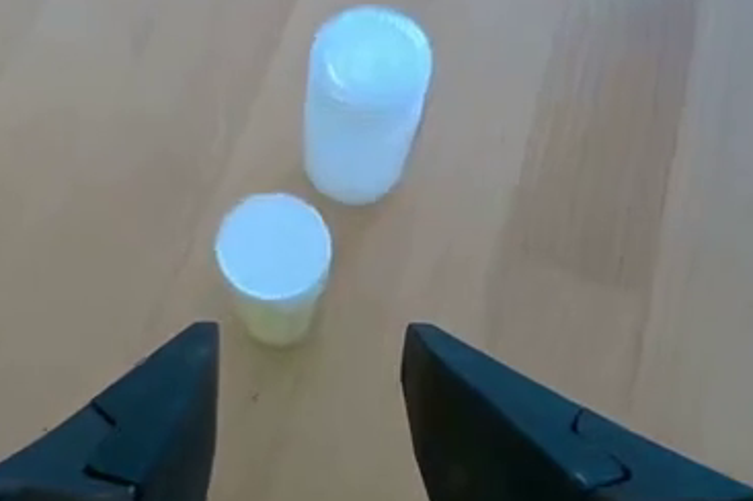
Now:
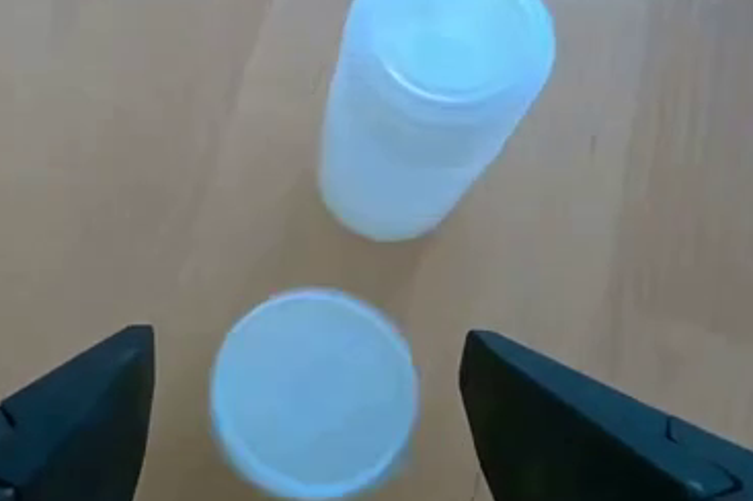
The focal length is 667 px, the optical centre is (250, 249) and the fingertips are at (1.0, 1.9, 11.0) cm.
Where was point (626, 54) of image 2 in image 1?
[531, 79]
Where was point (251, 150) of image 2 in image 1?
[260, 144]
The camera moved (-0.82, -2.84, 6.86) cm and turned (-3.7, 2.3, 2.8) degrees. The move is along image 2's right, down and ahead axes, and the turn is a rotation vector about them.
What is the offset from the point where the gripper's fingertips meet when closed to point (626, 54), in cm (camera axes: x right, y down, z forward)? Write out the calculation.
In image 1: (531, 79)
Lens distortion: small
With the camera's turn undone = (531, 79) rotated by (3.7, -2.3, -2.8) degrees = (495, 22)
Disparity in x = 495 - 626 = -131 px
Pixels from centre = 495 - 250 = 245 px
Depth = (focal length * move right - pixels from centre * move ahead) / disparity = (667 * (-0.82) - 245 * 6.86) / (-131) = (-546.94 - 1680.7) / (-131) = -2227.64 / (-131) = 17.0 cm
Right of the camera = (x - centre x) * depth / focal length = (626 - 250) * 17.0 / 667 = 9.6 cm
Down from the camera = (y - centre y) * depth / focal length = (54 - 249) * 17.0 / 667 = -5.0 cm
From the fingertips = (right, down, depth) - fingertips = (9.6, -5.0, 17.0) - (1.0, 1.9, 11.0) = (8.6, -6.9, 6.0) cm
If I closed now, would that point be between the fingertips? no
